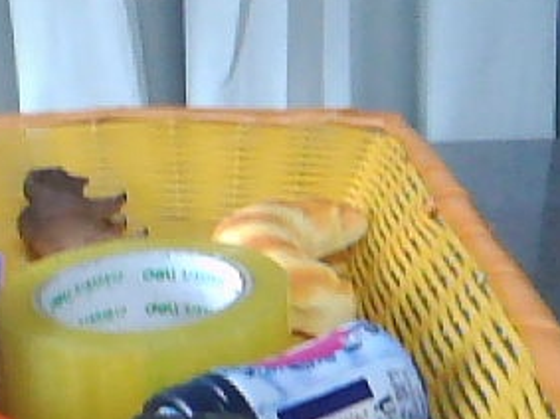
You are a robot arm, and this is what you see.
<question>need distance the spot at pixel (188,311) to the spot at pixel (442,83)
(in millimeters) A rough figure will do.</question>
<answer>423 mm or so.</answer>
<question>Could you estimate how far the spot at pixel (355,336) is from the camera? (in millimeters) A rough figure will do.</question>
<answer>318 mm from the camera.</answer>
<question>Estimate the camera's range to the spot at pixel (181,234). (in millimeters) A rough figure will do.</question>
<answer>Maybe 553 mm.</answer>
